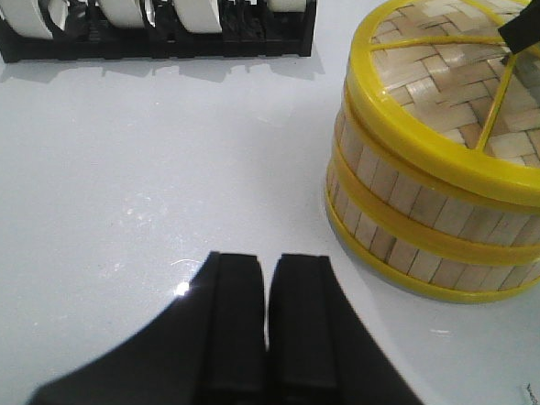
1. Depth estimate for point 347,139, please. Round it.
around 35 cm
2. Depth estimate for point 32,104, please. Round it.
around 52 cm
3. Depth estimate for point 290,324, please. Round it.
around 9 cm
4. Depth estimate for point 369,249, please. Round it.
around 38 cm
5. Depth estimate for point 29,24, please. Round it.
around 54 cm
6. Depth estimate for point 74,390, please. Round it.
around 6 cm
